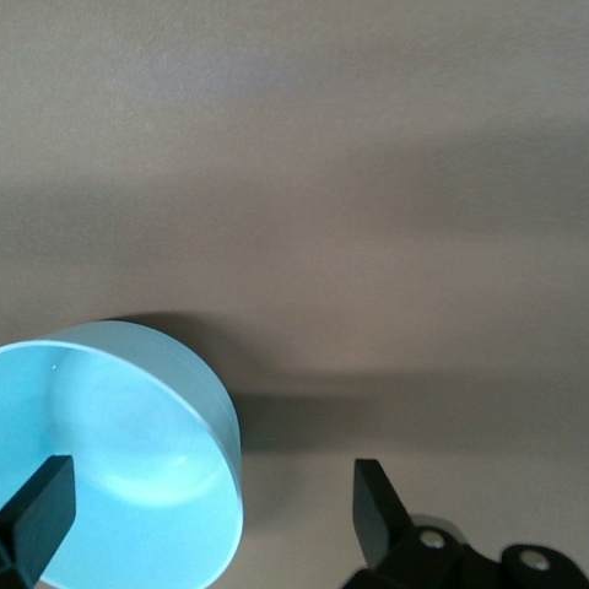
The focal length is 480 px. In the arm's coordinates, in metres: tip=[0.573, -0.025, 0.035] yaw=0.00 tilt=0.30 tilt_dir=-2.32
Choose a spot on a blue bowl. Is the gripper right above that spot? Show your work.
Blue bowl: pixel (100, 416)
Going straight down, the gripper lands at: (234, 428)
Error right in the image ~ -0.067 m
Error up in the image ~ -0.013 m (measured parallel to the ground, though from here the point appears above the landing spot)
Image right, in the arm's axes = (cos(yaw), sin(yaw)) = (cos(0.00), sin(0.00)) = (1.000, 0.000)
Image up, in the arm's axes = (-sin(yaw), cos(yaw)) = (0.000, 1.000)
Move = error right * image right + error up * image up = -0.067 * (1.000, 0.000) + (-0.013) * (0.000, 1.000) = (-0.067, -0.013) m
Target = tip + move = (0.573, -0.025) + (-0.067, -0.013) = (0.506, -0.038) m
Distance to move = sqrt((-0.067)**2 + (-0.013)**2) = 0.068 m
Lined up (within 0.02 m)? 0.068 >= 0.02, so no
